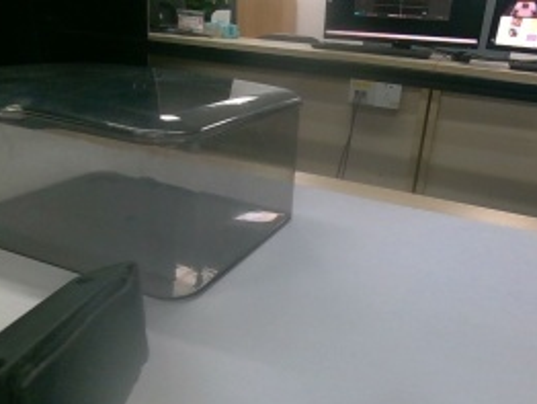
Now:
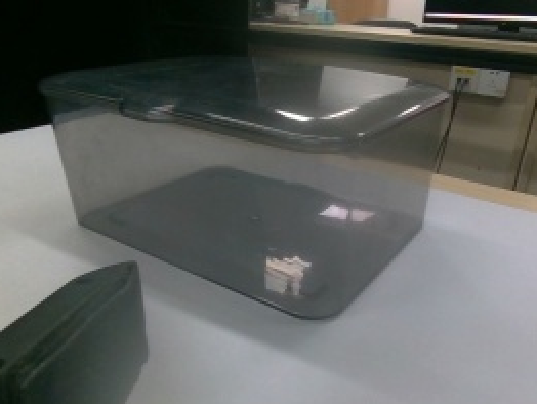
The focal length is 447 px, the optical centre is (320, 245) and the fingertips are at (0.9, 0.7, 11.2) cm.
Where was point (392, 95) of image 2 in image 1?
[244, 97]
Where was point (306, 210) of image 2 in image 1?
[163, 203]
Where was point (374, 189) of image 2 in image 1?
[227, 181]
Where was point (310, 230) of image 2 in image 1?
[170, 222]
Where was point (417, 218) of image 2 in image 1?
[283, 210]
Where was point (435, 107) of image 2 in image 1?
[287, 109]
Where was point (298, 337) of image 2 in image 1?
[159, 316]
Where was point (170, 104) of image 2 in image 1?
[21, 104]
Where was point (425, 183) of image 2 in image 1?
[289, 179]
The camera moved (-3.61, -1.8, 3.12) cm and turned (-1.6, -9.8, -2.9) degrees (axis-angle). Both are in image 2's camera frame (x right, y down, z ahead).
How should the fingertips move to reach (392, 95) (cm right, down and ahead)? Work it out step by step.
Match in image 1: (244, 97)
Lens distortion: small
Without the rotation = (244, 97) rotated by (1.6, 9.8, 2.9) degrees = (329, 83)
Disparity in x = 329 − 392 = -63 px
Pixels from centre = 329 − 320 = 9 px
Depth = (focal length × move right − pixels from centre × move ahead) ÷ disparity = (447 × (-3.61) − 9 × 3.12) ÷ (-63) = (-1613.67 − 28.08) ÷ (-63) = -1641.75 ÷ (-63) = 26.1 cm
Right of the camera = (x − centre x) × depth ÷ focal length = (392 − 320) × 26.1 ÷ 447 = 4.2 cm
Down from the camera = (y − centre y) × depth ÷ focal length = (95 − 245) × 26.1 ÷ 447 = -8.8 cm
From the fingertips = (right, down, depth) − fingertips = (4.2, -8.8, 26.1) − (0.9, 0.7, 11.2) = (3.3, -9.5, 14.9) cm
Would closing now pinch that exact spot? no
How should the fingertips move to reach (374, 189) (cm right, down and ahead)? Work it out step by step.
Match in image 1: (227, 181)
Lens distortion: small
Without the rotation = (227, 181) rotated by (1.6, 9.8, 2.9) degrees = (308, 167)
Disparity in x = 308 − 374 = -66 px
Pixels from centre = 308 − 320 = -12 px
Depth = (focal length × move right − pixels from centre × move ahead) ÷ disparity = (447 × (-3.61) − (-12) × 3.12) ÷ (-66) = (-1613.67 − (-37.44)) ÷ (-66) = -1576.23 ÷ (-66) = 23.9 cm
Right of the camera = (x − centre x) × depth ÷ focal length = (374 − 320) × 23.9 ÷ 447 = 2.9 cm
Down from the camera = (y − centre y) × depth ÷ focal length = (189 − 245) × 23.9 ÷ 447 = -3.0 cm
From the fingertips = (right, down, depth) − fingertips = (2.9, -3.0, 23.9) − (0.9, 0.7, 11.2) = (2.0, -3.7, 12.7) cm
Would closing now pinch that exact spot? no
